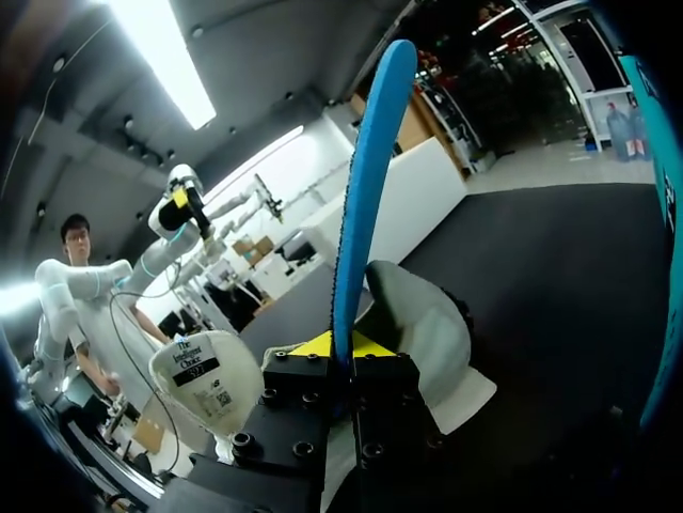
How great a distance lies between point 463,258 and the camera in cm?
27.5

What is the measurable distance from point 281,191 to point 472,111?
3.83 metres

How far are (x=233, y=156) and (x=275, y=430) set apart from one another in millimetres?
5126

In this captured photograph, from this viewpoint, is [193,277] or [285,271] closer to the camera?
[193,277]

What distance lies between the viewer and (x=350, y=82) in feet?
12.50

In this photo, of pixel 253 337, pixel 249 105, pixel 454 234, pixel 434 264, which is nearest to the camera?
pixel 434 264

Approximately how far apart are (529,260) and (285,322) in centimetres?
49.2

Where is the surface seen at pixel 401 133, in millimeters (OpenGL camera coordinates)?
(930, 1836, -3090)

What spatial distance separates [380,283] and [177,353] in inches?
5.45

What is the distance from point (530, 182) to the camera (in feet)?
5.02

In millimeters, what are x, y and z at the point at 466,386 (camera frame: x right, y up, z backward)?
(94, -102, -129)

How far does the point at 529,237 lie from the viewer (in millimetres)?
203

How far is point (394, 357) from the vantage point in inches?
3.39

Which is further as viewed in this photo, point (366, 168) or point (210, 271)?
point (210, 271)

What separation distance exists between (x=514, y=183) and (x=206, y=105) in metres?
3.23

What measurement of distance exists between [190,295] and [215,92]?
9.855 feet

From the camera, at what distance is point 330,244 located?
0.36 m

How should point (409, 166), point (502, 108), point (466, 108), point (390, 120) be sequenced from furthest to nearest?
point (502, 108)
point (466, 108)
point (409, 166)
point (390, 120)

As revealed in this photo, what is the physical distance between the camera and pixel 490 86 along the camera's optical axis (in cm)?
248.3

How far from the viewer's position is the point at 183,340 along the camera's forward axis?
112 mm

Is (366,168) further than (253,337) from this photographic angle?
No

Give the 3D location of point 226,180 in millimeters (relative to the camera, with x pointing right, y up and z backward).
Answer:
(-2426, 1498, -4159)

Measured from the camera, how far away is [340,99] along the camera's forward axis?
4.38 m
